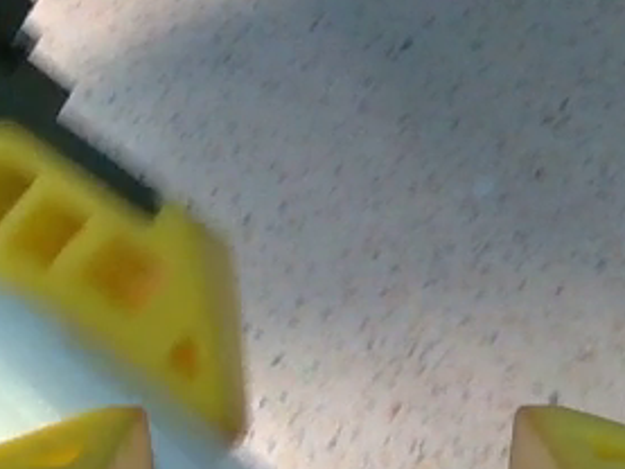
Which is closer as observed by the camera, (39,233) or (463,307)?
(39,233)

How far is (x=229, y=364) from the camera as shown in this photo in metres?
0.13

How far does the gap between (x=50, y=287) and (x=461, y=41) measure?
22.7cm

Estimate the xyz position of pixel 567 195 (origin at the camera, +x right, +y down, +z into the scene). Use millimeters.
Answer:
(84, -13, 291)

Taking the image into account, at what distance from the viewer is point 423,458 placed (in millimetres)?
294

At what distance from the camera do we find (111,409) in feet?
0.30

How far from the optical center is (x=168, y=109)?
367 mm

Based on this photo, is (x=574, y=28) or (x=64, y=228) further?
(x=574, y=28)

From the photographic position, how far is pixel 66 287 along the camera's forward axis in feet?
0.41

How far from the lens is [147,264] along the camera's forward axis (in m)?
0.13

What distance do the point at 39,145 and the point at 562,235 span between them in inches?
8.02

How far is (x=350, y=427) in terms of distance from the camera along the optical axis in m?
0.31

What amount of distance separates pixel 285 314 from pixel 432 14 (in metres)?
0.12

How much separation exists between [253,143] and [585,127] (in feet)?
0.41

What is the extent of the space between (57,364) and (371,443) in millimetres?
204

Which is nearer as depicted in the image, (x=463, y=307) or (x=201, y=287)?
(x=201, y=287)

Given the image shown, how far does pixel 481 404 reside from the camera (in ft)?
0.95

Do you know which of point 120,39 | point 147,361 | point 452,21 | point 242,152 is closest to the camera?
point 147,361

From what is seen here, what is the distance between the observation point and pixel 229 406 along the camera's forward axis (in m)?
0.13

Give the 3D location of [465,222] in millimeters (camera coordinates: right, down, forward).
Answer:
(52, -5, 304)

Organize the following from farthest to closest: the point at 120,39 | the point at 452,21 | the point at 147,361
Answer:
the point at 120,39
the point at 452,21
the point at 147,361

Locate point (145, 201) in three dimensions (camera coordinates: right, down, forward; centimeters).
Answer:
(-2.4, -0.5, 12.9)

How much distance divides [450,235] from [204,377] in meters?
0.19
